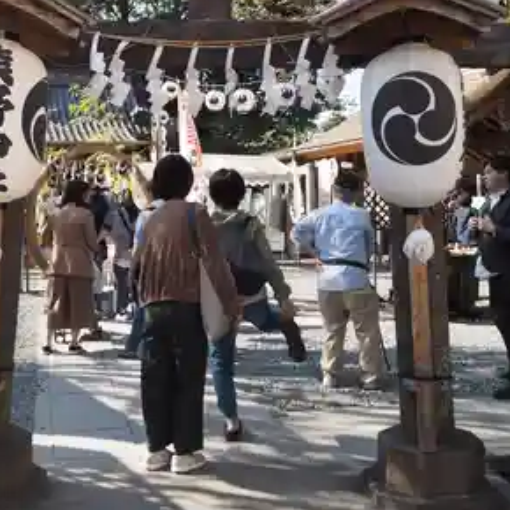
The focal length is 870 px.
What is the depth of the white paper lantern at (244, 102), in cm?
740.2
